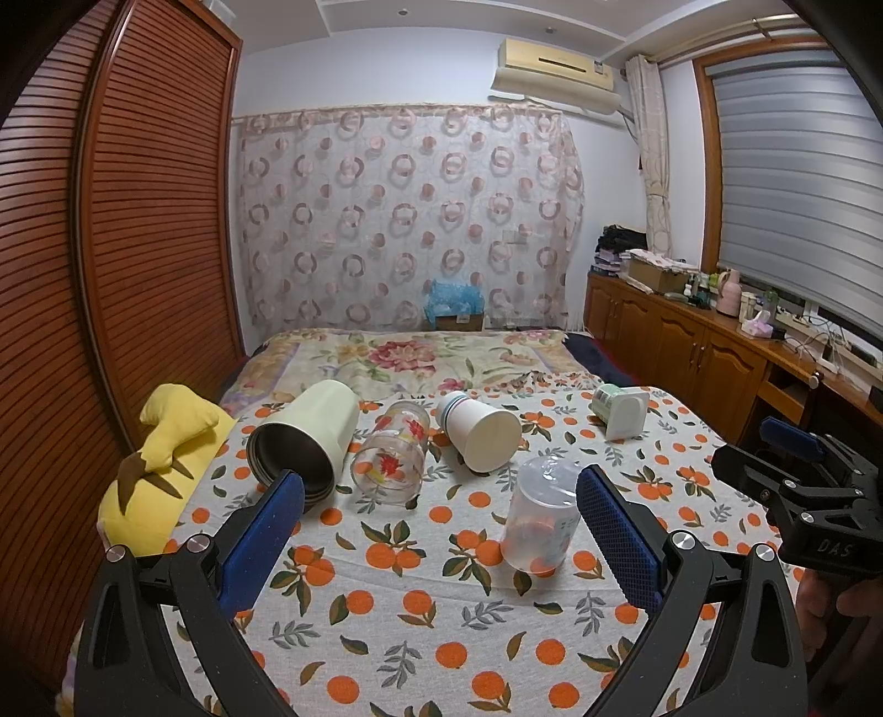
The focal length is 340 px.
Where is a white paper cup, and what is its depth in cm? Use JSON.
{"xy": [483, 433], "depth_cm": 32.5}
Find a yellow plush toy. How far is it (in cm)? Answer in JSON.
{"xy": [159, 458], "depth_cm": 39.3}
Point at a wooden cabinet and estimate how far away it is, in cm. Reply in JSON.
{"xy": [690, 342], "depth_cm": 130.0}
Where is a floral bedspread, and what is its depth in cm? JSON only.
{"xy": [408, 358], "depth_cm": 130.7}
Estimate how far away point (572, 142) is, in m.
1.782
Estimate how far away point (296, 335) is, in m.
1.416
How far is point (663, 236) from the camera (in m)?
1.736
